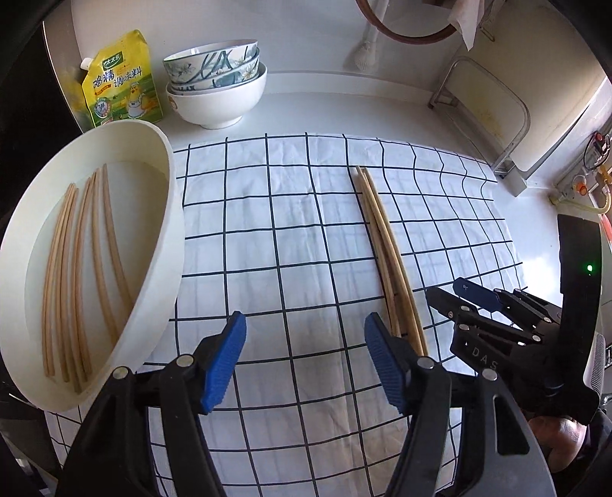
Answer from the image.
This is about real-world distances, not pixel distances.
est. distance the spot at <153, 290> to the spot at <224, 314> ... 0.08 meters.
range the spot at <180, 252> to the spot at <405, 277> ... 0.20 meters.
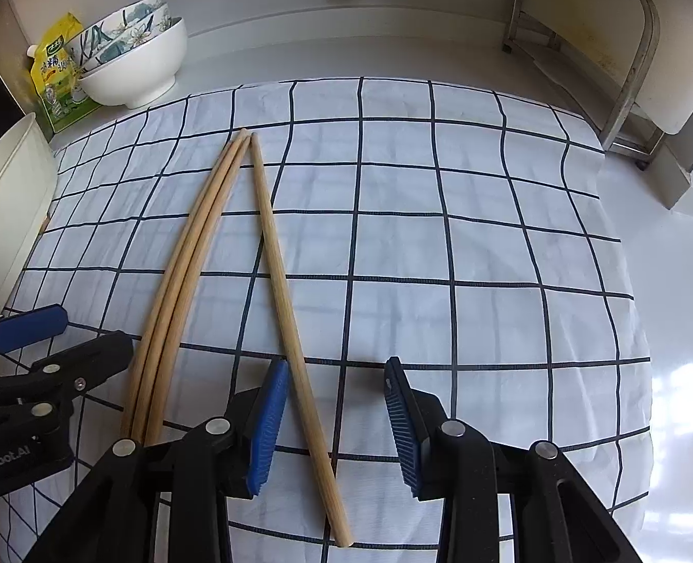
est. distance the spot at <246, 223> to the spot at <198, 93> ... 0.15 meters.
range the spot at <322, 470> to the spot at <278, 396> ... 0.04 meters.
